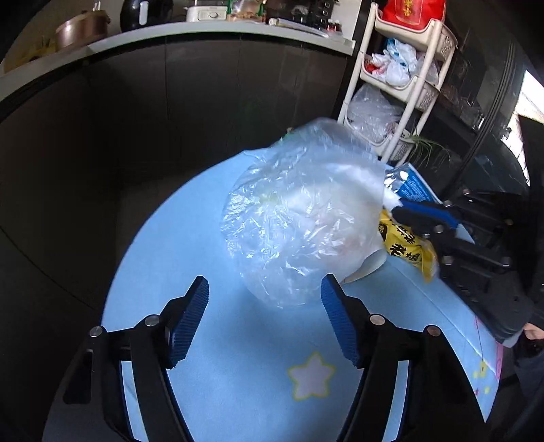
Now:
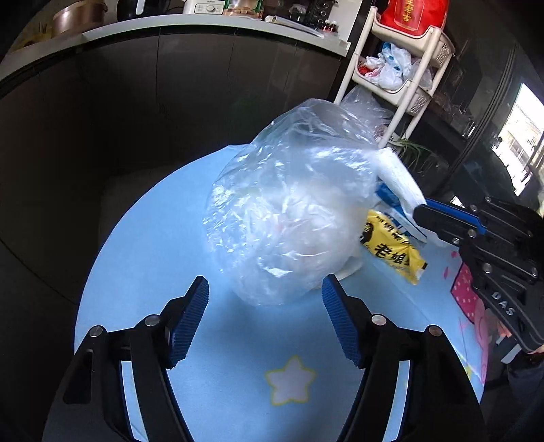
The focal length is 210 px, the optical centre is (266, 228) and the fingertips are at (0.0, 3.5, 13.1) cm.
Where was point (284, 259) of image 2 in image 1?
[310, 259]
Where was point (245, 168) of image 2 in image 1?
[265, 178]
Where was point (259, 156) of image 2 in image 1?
[276, 168]
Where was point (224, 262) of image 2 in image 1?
[243, 267]
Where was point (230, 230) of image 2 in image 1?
[249, 237]
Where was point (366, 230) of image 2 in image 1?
[381, 231]
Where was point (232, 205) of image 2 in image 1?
[251, 213]
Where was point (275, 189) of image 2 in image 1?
[297, 196]
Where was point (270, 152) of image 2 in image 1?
[289, 165]
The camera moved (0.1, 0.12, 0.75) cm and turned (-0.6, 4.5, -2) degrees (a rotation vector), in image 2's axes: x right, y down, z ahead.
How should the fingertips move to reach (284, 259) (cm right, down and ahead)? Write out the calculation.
Same point in image 1: (310, 259)
Lens distortion: small
With the camera's turn undone = (310, 259) rotated by (0.6, -4.5, 2) degrees = (292, 258)
Shift in x = 292 - 284 = 8 px, too small to triangulate
Depth ≈ 13.1 cm
Right of the camera = (x - centre x) * depth / focal length = (284 - 266) * 13.1 / 210 = 1.1 cm
Down from the camera = (y - centre y) * depth / focal length = (259 - 228) * 13.1 / 210 = 1.9 cm
Offset = (right, down, depth) - fingertips = (1.1, 1.9, 13.1) - (0.0, 3.5, 13.1) = (1.1, -1.6, 0.0) cm
Is that point where the fingertips would close? maybe
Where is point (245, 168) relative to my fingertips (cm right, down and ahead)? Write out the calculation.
Same point in image 1: (265, 178)
Lens distortion: small
With the camera's turn undone = (265, 178) rotated by (0.6, -4.5, 2) degrees = (250, 175)
Shift in y = 175 - 168 = 7 px, too small to triangulate
Depth ≈ 15.7 cm
Right of the camera = (x - centre x) * depth / focal length = (245 - 266) * 15.7 / 210 = -1.6 cm
Down from the camera = (y - centre y) * depth / focal length = (168 - 228) * 15.7 / 210 = -4.5 cm
Offset = (right, down, depth) - fingertips = (-1.6, -4.5, 15.7) - (0.0, 3.5, 13.1) = (-1.6, -8.0, 2.6) cm
Is that point where the fingertips would close? no
